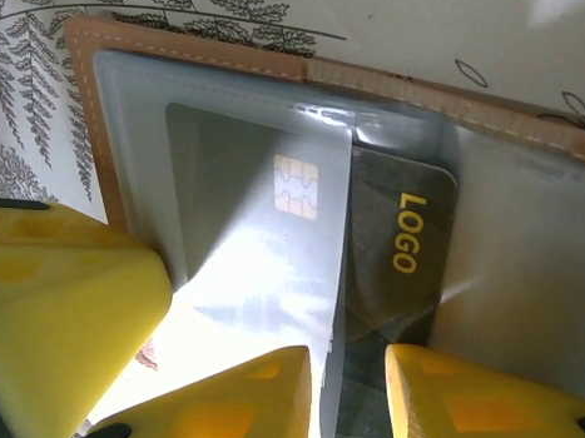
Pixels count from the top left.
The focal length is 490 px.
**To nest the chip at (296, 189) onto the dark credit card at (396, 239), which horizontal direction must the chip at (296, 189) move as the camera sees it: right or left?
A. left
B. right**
B.

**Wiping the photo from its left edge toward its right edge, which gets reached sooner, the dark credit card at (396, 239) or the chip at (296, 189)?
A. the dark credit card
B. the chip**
B.

